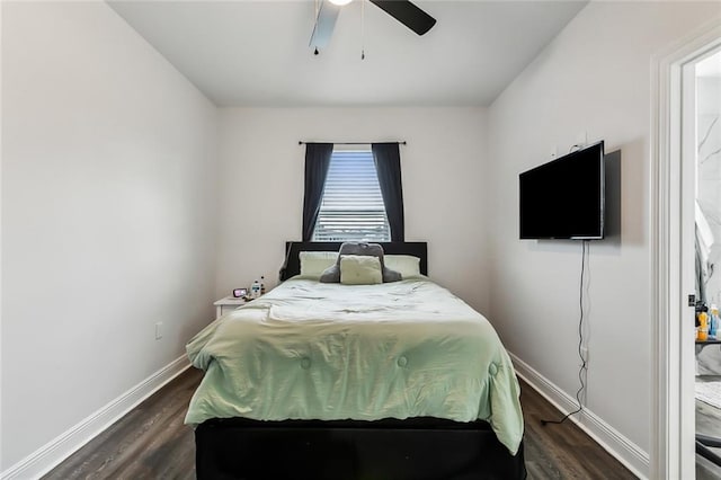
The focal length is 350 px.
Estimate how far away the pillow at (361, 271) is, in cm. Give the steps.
Endpoints: (339, 269), (381, 269)
Physical size: about 37.5 cm
Size in the image = 381 - 339 = 42 px
Distance = focal length * physical size / size in the image = 350 * 37.5 / 42 = 312.5 cm
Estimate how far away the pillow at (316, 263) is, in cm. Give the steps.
Endpoints: (299, 255), (337, 255)
Physical size: about 39.0 cm
Size in the image = 337 - 299 = 38 px
Distance = focal length * physical size / size in the image = 350 * 39.0 / 38 = 359.2 cm
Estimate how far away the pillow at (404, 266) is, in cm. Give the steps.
Endpoints: (385, 266), (419, 266)
Physical size: about 34.5 cm
Size in the image = 419 - 385 = 34 px
Distance = focal length * physical size / size in the image = 350 * 34.5 / 34 = 355.1 cm
